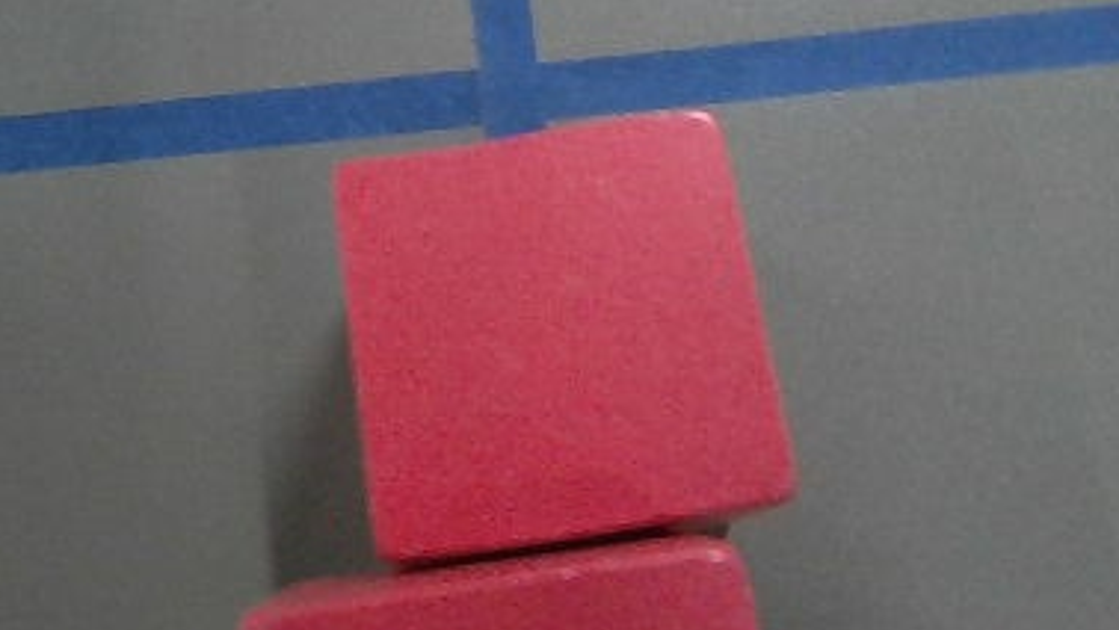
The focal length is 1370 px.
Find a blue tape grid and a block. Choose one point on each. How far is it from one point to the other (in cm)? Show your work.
Blue tape grid: pixel (513, 87), depth ≈ 22.9 cm
Block: pixel (552, 294), depth ≈ 17.0 cm
Gap in the image plane ≈ 3.1 cm
Depth gap = 22.9 - 17.0 = 5.9 cm
Total distance = sqrt(gap in the image plane^2 + depth gap^2) = sqrt(3.1^2 + 5.9^2) = 6.7 cm
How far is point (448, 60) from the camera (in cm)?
23.1
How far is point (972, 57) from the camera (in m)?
0.225
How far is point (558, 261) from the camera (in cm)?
17.1
